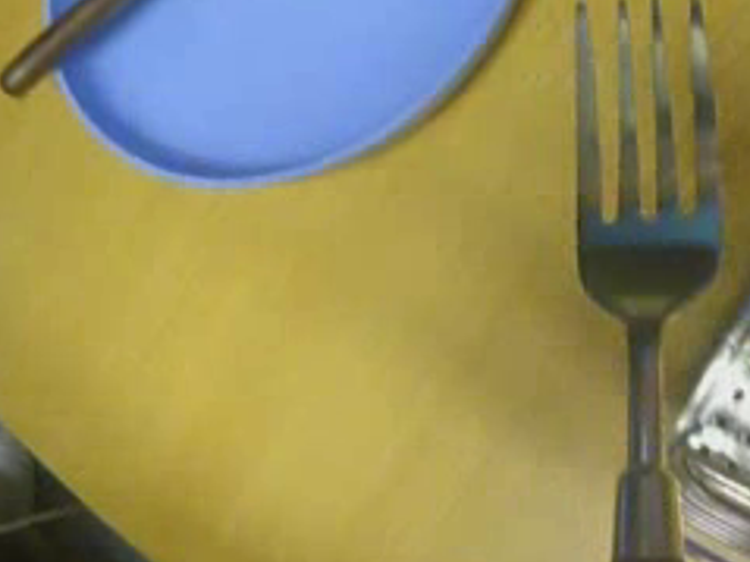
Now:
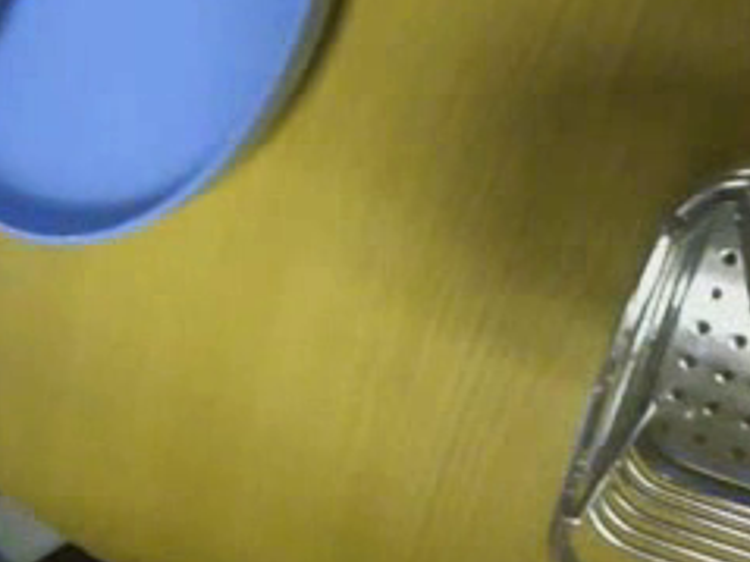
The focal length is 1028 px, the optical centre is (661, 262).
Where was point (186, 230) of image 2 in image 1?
[303, 199]
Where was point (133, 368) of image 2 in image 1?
[195, 316]
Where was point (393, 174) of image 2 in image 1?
[504, 189]
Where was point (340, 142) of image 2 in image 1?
[464, 153]
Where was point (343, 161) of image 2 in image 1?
[462, 170]
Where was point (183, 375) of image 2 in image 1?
[245, 330]
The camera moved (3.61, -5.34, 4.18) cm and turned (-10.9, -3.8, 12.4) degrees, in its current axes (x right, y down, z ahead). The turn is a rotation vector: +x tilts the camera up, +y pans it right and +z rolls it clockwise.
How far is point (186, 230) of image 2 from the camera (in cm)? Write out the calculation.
Same point in image 1: (303, 199)
Lens distortion: too large to triangulate
Depth by eye ≈ 30.9 cm
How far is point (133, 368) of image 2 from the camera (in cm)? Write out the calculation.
Same point in image 1: (195, 316)
Lens distortion: too large to triangulate
Depth by eye ≈ 32.0 cm
